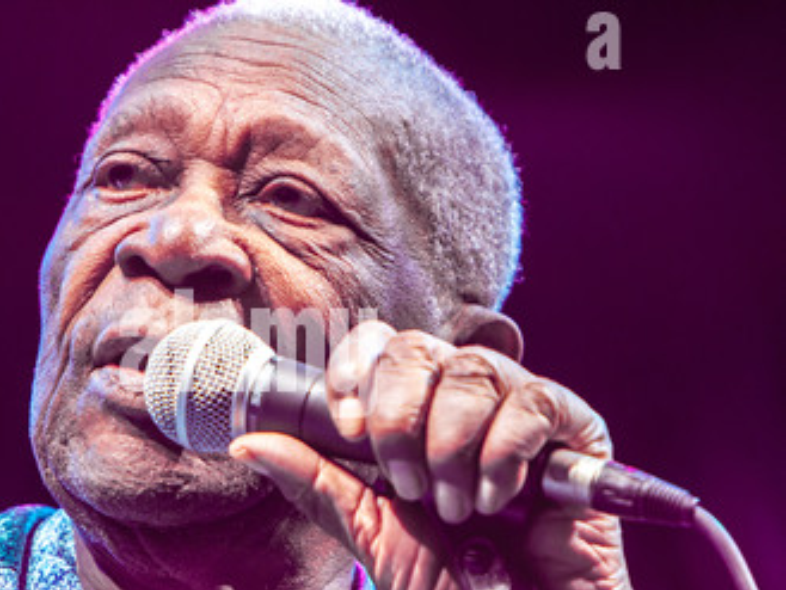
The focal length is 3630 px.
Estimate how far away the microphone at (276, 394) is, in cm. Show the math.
Opposite edges: (146, 407), (688, 491)
Physical span across the line of sight ≈ 16.4 cm
Span in pixels = sqrt((688 - 146)^2 + (491 - 407)^2) = 548 px
Depth = focal length * physical span / span in pixels = 3630 * 16.4 / 548 = 108.6 cm
